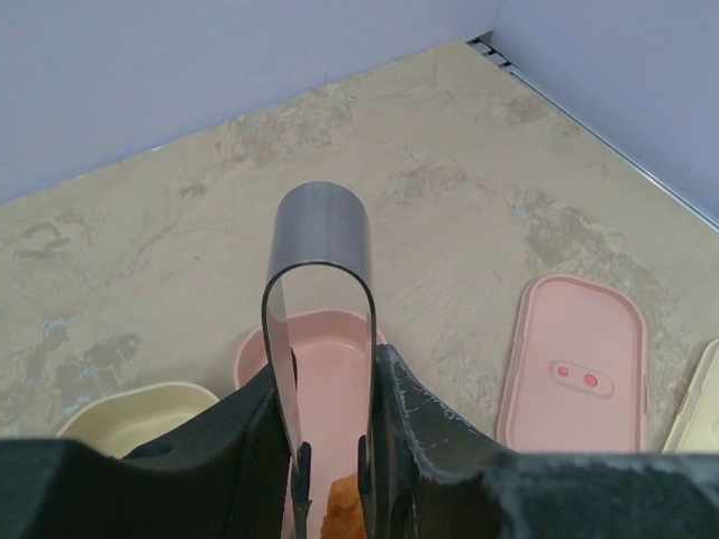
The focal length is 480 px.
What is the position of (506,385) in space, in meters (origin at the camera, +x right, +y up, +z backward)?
(0.109, -0.087, -0.356)

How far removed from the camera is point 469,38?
0.64 m

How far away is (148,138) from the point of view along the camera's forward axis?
45.9 centimetres

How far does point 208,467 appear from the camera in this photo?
6.2cm

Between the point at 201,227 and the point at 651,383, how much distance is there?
38.8 centimetres

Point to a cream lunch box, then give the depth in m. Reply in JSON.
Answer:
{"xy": [135, 410], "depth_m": 0.305}

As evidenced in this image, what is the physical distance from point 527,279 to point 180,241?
299 millimetres

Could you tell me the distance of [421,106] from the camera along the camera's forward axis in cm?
53.9

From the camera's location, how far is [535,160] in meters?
0.51

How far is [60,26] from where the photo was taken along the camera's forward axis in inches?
13.95

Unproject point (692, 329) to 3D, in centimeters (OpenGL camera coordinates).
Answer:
(28.2, -5.1, -40.1)

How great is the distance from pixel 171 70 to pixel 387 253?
250 millimetres

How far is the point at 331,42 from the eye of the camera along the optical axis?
0.51 m

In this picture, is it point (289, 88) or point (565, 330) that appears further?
point (289, 88)

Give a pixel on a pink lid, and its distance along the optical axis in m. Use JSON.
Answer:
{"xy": [572, 364], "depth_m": 0.366}

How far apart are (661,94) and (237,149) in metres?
0.46

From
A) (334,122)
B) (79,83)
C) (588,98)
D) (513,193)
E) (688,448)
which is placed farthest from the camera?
(588,98)

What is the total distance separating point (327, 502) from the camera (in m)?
0.30

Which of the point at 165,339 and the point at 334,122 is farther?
the point at 334,122
